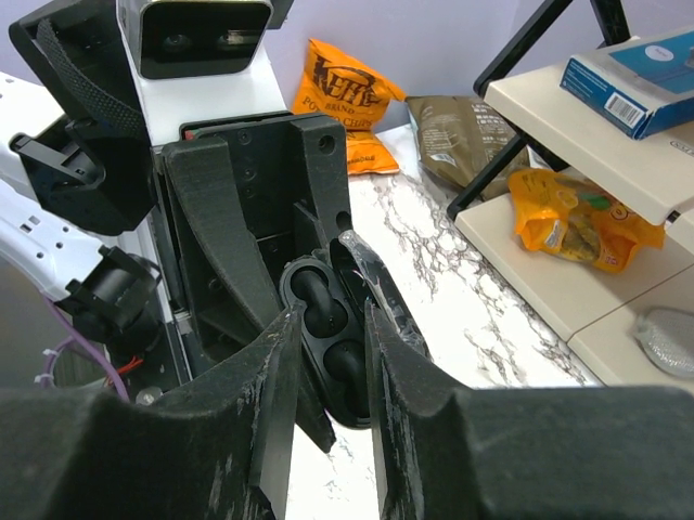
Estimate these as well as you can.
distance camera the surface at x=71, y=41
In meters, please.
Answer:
0.180 m
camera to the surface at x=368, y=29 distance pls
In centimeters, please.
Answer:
69.2 cm
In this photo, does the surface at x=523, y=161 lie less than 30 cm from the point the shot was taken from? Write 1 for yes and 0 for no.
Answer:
0
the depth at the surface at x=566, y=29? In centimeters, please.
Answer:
72.7 cm
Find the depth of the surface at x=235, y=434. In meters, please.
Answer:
0.067 m
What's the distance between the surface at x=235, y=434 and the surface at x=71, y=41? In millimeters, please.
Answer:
195 mm
